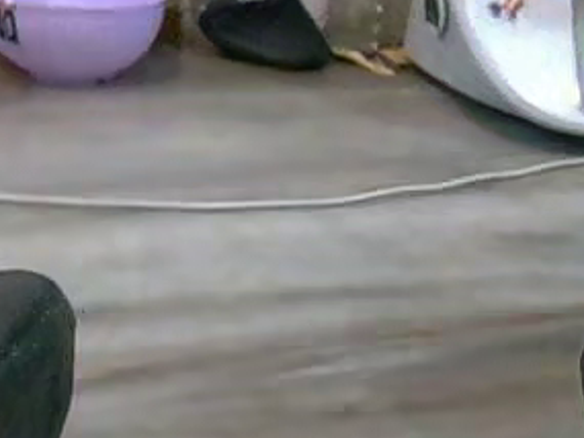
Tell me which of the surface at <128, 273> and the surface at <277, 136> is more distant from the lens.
the surface at <277, 136>
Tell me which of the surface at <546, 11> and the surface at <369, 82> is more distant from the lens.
the surface at <369, 82>
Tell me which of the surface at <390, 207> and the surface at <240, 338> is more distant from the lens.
the surface at <390, 207>
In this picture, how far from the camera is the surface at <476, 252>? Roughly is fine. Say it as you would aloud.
thirty-nine centimetres
